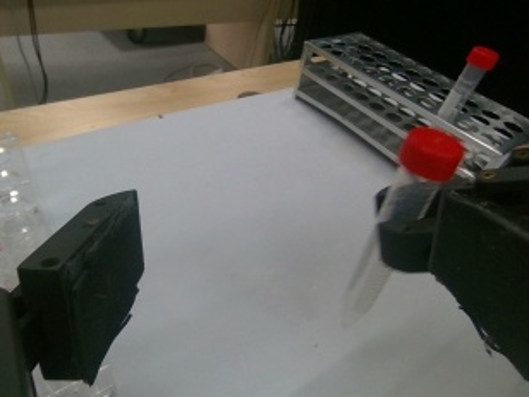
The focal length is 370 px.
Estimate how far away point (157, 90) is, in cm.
48.6
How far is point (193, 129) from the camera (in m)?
0.40
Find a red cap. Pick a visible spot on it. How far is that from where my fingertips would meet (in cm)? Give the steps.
Where the fingertips would meet: at (281, 213), depth ~ 11.2 cm
Red cap: at (431, 150), depth ~ 12.9 cm
Ahead = object depth - fingertip depth = 12.9 - 11.2 = 1.7 cm
Right of the fingertips ~ 5.4 cm
Down from the fingertips ~ -2.1 cm
Distance = sqrt(ahead**2 + right**2 + down**2) = sqrt(1.7**2 + 5.4**2 + (-2.1)**2) = 6.0 cm
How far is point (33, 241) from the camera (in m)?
0.18
